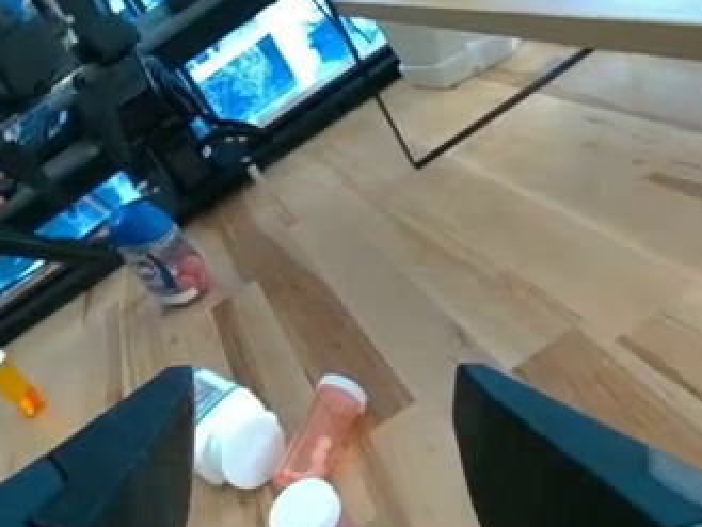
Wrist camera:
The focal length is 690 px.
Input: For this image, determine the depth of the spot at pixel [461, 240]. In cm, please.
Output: 45.8 cm
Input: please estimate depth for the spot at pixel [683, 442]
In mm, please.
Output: 273 mm
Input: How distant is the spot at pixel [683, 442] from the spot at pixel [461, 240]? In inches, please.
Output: 8.3 in
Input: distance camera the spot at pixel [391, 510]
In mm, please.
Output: 308 mm
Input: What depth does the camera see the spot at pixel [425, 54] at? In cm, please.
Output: 67.2 cm
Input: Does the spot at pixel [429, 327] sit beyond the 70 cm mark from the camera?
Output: no
